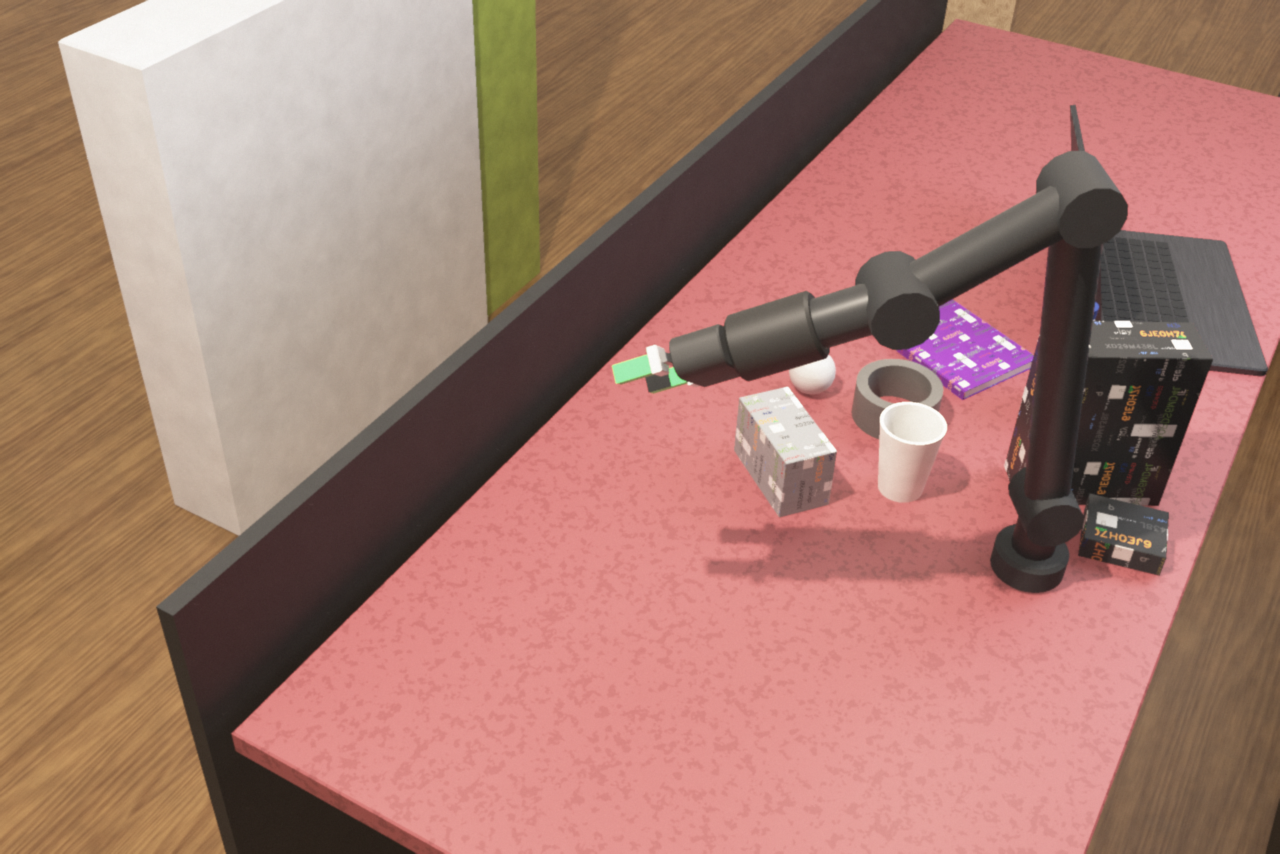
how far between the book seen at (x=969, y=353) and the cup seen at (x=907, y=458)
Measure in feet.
1.0 feet.
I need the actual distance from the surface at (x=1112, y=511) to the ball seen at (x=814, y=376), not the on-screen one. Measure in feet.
1.2 feet.
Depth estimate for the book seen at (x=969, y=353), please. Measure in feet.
5.7 feet.
